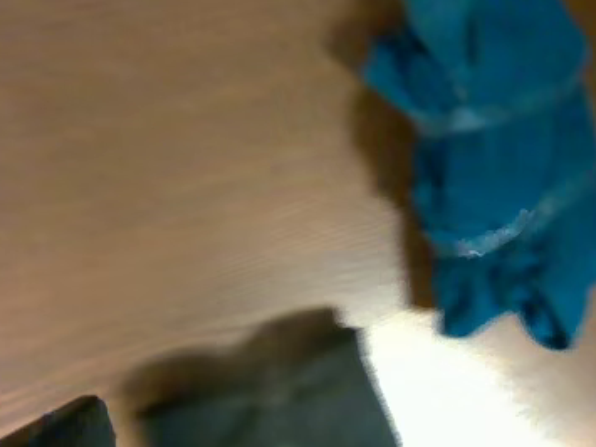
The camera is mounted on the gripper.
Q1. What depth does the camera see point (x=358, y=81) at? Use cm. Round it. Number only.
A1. 33

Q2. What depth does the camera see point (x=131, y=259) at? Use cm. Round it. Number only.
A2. 30

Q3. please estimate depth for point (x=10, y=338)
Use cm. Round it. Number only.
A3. 29

